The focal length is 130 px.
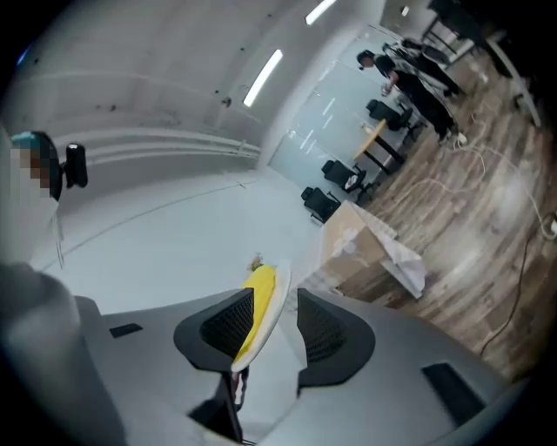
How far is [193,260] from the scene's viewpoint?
0.935 meters

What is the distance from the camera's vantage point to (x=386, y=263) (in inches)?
21.51

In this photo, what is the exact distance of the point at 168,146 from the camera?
3.889 feet

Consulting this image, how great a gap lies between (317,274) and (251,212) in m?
1.359

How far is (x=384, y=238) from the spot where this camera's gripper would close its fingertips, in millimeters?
598

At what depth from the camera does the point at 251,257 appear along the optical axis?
1.256m

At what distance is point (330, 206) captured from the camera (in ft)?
9.032

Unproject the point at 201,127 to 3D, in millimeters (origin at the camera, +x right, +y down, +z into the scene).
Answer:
(-1327, -1720, 1830)

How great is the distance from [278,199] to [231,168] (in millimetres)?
1266

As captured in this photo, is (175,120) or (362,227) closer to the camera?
(362,227)

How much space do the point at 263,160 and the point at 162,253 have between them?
10.290ft

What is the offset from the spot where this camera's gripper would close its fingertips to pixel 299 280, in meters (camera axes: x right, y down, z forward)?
(0.163, 0.313, 0.697)

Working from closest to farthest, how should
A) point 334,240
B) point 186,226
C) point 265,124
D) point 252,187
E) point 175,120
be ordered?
point 334,240
point 186,226
point 175,120
point 252,187
point 265,124

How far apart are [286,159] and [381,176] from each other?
2.202 meters

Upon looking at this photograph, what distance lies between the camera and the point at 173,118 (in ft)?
4.239

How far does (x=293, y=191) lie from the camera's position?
3.280 m

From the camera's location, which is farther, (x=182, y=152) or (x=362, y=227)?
(x=182, y=152)

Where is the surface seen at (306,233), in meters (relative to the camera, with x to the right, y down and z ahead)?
(0.532, 0.158, 2.203)

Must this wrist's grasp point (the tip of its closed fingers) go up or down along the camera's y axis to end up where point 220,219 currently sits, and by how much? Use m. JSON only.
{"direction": "up", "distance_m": 0.108}

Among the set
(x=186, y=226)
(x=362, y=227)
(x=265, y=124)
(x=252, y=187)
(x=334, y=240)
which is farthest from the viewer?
(x=265, y=124)

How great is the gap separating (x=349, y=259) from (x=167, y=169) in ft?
8.022

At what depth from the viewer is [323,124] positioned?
242.5 centimetres

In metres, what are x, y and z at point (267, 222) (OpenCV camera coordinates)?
(-0.117, -0.018, 1.852)

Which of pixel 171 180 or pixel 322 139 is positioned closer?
pixel 171 180

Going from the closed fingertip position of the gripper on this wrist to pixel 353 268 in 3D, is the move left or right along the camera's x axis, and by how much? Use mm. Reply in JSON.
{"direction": "right", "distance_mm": 416}

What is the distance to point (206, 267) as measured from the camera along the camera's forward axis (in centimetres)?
95.5

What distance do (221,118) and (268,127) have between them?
1.166m
